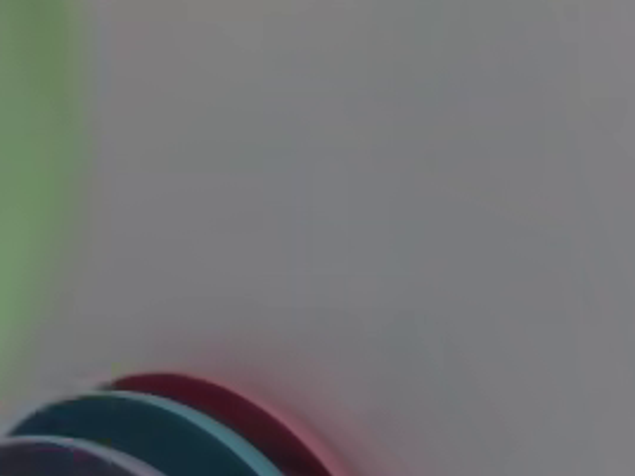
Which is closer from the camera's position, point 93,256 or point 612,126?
point 612,126

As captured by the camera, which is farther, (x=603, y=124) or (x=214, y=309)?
(x=214, y=309)

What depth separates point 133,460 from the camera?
0.48 metres

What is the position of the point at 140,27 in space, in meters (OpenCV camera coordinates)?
(-0.062, -0.074, 0.518)

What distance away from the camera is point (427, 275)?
481 millimetres

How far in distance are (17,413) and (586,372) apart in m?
0.27

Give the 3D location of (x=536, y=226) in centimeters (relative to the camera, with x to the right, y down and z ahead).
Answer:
(6.9, -0.4, 45.2)

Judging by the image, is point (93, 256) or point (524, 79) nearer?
point (524, 79)

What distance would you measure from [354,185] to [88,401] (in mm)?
124

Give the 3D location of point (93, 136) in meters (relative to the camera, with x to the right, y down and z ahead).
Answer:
(-0.083, -0.038, 0.548)

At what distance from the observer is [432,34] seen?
17.80 inches

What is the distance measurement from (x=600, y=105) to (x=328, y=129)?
100 mm

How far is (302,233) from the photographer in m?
0.51

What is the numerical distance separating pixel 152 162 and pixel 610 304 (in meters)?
0.18

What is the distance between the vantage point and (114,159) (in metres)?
0.55

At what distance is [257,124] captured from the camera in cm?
50.2

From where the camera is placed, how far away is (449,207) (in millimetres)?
468

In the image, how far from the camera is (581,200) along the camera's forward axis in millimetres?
440

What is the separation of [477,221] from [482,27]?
63mm

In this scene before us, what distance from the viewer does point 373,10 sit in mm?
462

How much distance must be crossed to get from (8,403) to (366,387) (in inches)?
7.17
